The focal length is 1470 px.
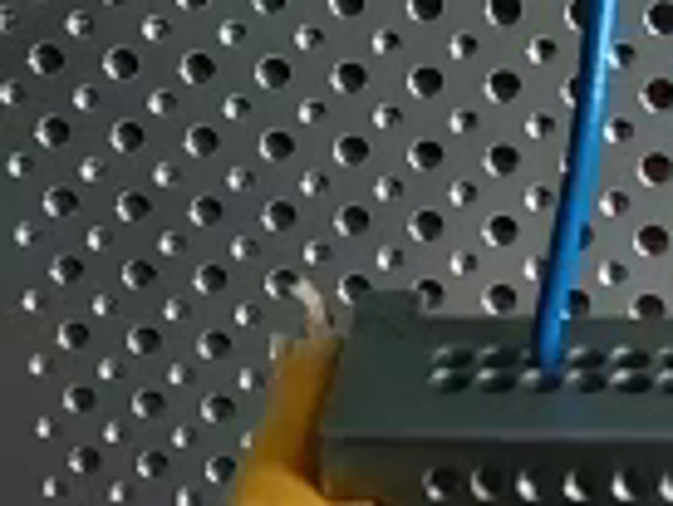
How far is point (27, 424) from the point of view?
448mm

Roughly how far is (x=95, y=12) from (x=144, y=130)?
33mm

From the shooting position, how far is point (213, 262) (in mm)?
414

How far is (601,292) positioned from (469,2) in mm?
86

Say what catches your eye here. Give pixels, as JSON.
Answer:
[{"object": "connector", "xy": [577, 405]}]

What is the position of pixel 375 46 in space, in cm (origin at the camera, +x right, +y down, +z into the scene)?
(1.0, -5.3, 37.8)

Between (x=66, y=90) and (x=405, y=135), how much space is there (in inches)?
3.56

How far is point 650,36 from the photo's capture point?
35.8 centimetres

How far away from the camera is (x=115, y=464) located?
1.467ft

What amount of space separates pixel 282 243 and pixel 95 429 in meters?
0.084

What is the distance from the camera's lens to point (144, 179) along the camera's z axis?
16.07 inches

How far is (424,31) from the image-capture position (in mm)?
373

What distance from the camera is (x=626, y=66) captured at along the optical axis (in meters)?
0.363

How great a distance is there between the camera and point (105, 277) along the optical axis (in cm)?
42.3

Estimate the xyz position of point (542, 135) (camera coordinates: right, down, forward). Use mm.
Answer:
(53, -30, 377)
